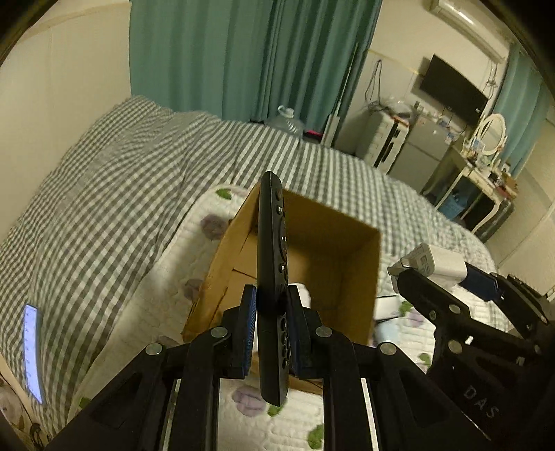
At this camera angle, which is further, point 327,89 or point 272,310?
point 327,89

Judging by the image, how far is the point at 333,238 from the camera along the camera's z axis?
314 mm

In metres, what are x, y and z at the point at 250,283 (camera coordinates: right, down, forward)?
(-0.028, 0.069, 0.315)

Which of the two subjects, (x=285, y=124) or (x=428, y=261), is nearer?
(x=428, y=261)

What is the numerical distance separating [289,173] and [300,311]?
15.85 inches

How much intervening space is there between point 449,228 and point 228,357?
2.306 ft

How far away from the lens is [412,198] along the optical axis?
1.576 ft

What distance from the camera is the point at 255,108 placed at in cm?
195.6

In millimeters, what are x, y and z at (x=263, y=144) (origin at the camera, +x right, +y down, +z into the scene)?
(-14, -226, 489)

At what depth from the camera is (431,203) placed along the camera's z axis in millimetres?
1780

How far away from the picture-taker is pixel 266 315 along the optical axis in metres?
0.106

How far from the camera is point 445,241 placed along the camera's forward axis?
0.444 m

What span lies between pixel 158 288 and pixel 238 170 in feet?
0.893

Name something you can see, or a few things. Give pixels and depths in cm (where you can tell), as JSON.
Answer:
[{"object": "open cardboard box", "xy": [361, 278], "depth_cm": 27.0}, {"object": "lit phone screen", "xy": [33, 350]}, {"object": "black remote control", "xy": [272, 278], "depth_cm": 11.2}]

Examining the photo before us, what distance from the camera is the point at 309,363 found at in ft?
0.208

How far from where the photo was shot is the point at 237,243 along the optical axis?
11.48 inches

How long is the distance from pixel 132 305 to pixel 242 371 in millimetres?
258

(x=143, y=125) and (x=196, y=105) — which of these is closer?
(x=143, y=125)
